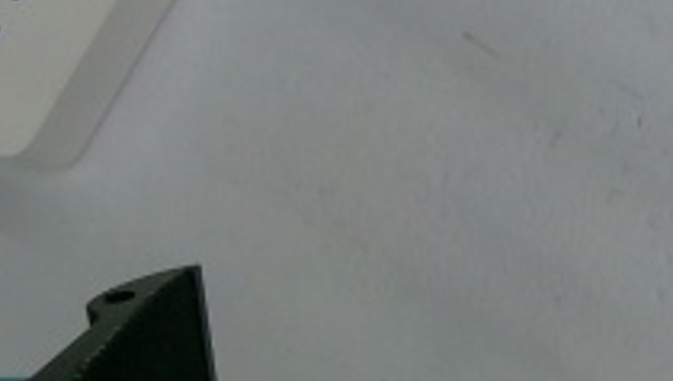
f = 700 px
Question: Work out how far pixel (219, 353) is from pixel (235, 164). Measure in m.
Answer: About 0.062 m apart.

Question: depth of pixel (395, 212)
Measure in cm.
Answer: Somewhere near 23.2 cm.

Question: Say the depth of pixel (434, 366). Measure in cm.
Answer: 22.7 cm or so.

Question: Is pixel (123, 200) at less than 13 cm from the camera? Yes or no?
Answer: no

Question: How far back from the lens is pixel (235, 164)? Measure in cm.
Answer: It's 23.6 cm away.

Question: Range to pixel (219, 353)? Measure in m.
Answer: Approximately 0.232 m.

